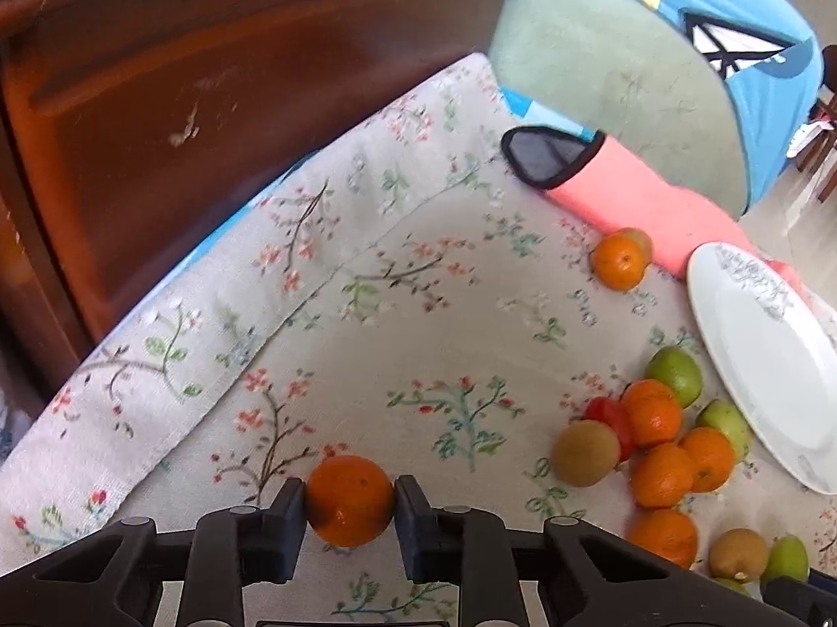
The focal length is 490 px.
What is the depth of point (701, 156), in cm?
35.9
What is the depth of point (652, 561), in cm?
7.3
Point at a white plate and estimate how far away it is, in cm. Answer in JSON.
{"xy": [774, 356], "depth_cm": 25.9}
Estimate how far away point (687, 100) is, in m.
0.330
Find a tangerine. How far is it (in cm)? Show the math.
Pixel: (348, 490)
Edge pixels: (350, 455), (350, 547)
Size in the image = 547 − 455 = 92 px
Actual size ≈ 2.7 cm
Distance = focal length × actual size / size in the image = 490 × 2.7 / 92 = 14.4 cm
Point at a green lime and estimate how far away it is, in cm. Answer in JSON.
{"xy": [675, 368], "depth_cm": 20.8}
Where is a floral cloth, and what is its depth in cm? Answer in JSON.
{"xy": [403, 308], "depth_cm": 23.3}
